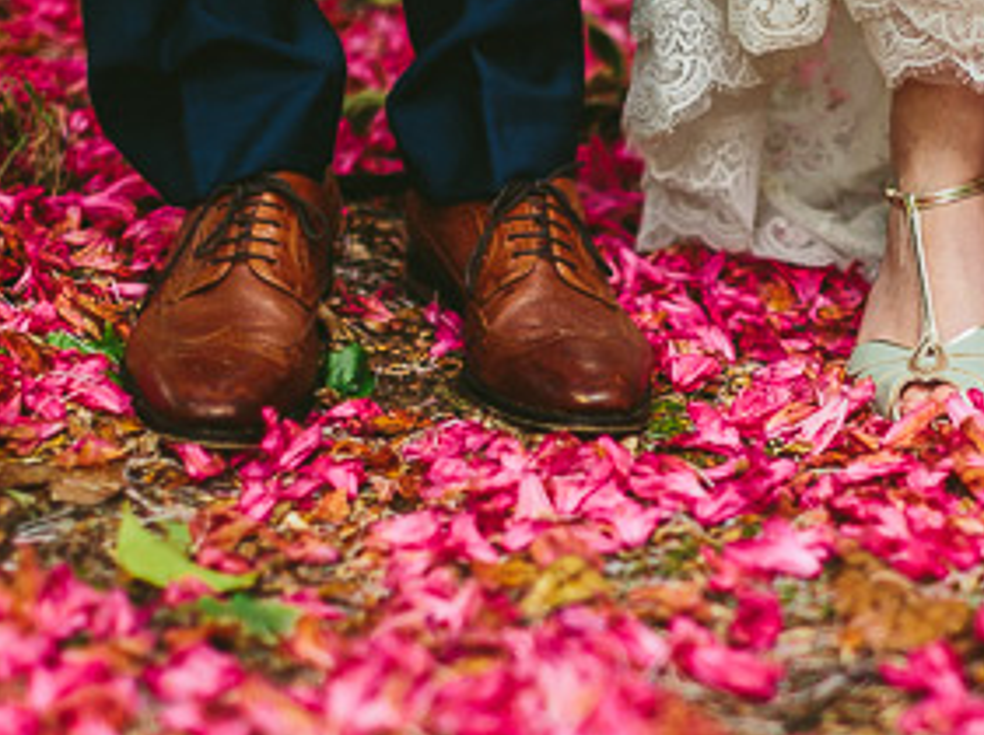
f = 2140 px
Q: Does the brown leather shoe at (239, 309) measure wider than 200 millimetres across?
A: no
